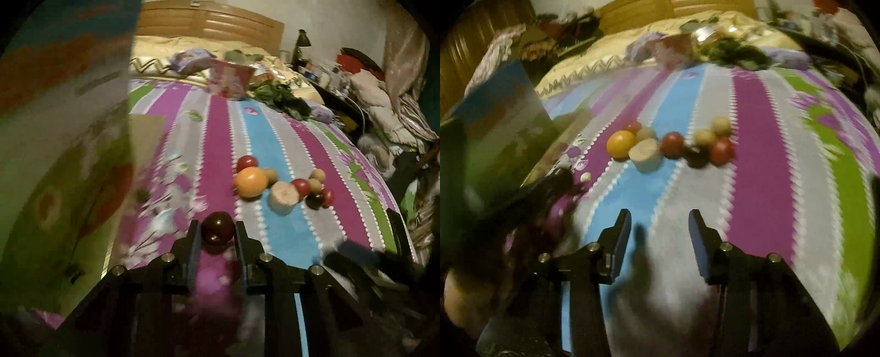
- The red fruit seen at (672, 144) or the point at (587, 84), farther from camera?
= point at (587, 84)
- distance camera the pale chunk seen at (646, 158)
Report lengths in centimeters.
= 16.6
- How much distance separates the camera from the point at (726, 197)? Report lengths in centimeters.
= 13.2
